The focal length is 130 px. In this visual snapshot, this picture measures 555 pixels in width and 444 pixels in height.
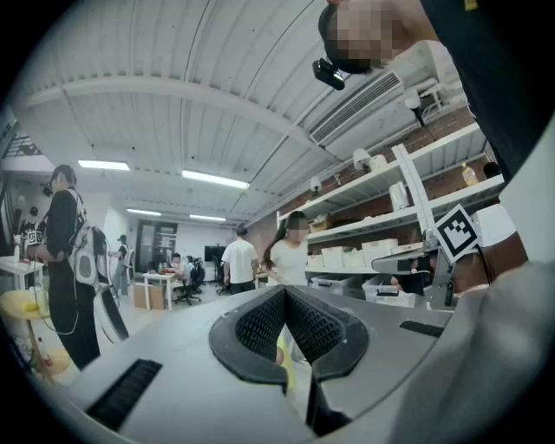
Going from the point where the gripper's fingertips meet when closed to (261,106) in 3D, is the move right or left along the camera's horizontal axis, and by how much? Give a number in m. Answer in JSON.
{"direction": "left", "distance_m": 0.244}

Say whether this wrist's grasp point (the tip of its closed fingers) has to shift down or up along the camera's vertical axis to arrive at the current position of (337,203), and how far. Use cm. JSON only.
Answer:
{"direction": "up", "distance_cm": 29.5}

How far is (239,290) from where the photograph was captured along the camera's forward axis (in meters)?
1.87

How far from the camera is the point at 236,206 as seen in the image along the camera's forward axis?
4.44 metres

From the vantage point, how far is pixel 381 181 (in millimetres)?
1182

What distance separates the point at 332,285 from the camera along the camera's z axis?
4.185 feet

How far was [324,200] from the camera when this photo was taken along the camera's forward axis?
1621 mm

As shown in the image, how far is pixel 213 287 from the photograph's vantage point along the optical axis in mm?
4262

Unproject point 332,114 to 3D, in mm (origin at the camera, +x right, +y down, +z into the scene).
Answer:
(619, -1265, 1259)

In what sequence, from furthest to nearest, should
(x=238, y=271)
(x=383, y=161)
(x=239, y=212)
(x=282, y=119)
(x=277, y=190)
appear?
1. (x=239, y=212)
2. (x=277, y=190)
3. (x=238, y=271)
4. (x=282, y=119)
5. (x=383, y=161)

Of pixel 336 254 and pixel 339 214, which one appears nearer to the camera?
pixel 336 254

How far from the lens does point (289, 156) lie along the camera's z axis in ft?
7.43

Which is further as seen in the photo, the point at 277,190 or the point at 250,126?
the point at 277,190

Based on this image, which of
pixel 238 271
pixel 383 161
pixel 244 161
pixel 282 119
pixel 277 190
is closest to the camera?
pixel 383 161

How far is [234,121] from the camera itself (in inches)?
58.60

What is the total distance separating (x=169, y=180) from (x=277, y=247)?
122.64 inches

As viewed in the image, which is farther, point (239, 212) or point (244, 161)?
point (239, 212)

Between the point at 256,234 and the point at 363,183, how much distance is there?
163.96 inches

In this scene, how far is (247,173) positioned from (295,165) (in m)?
1.01

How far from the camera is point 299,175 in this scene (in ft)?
9.40

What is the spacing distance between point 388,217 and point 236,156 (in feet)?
7.82

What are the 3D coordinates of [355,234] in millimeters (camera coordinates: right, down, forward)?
(1128, 218, 1830)

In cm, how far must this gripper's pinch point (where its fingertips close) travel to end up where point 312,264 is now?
163.1

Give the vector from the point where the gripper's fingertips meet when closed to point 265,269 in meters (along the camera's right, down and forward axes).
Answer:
(-0.140, 0.379, 0.997)

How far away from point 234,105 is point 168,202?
4043mm

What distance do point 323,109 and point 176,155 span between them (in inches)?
97.72

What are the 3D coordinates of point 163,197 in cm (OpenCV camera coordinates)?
(-355.7, -69.8, 316.1)
